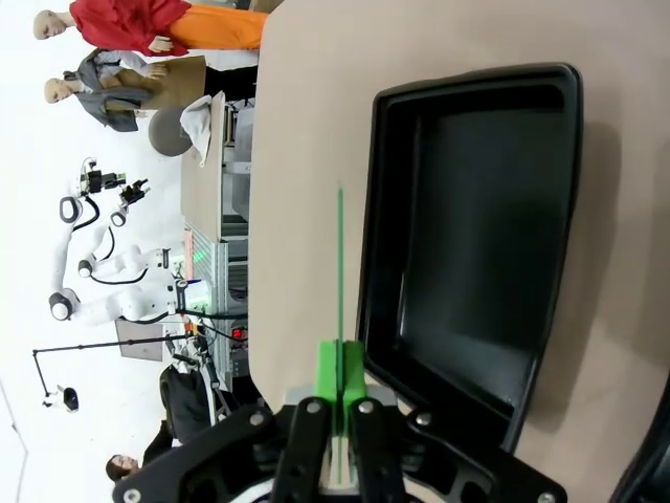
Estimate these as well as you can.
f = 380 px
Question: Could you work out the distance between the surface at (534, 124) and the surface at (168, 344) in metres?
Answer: 2.73 m

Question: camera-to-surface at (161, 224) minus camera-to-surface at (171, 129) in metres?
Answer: 0.91 m

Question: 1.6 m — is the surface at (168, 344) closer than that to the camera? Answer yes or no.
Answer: no

